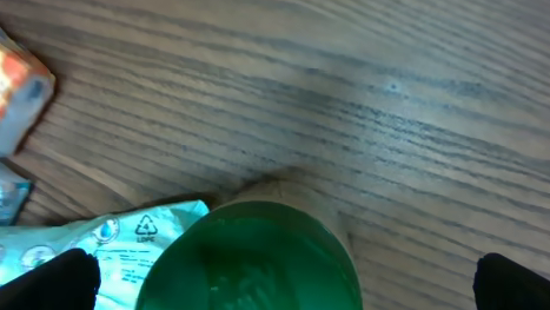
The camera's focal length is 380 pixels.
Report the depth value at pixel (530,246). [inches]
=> About 7.0 in
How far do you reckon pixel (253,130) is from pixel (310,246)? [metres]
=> About 0.095 m
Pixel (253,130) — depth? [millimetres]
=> About 190 mm
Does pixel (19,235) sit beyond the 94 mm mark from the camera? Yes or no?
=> Yes
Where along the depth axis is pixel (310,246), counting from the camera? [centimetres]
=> About 10.5 cm
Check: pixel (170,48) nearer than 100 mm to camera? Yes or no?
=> No
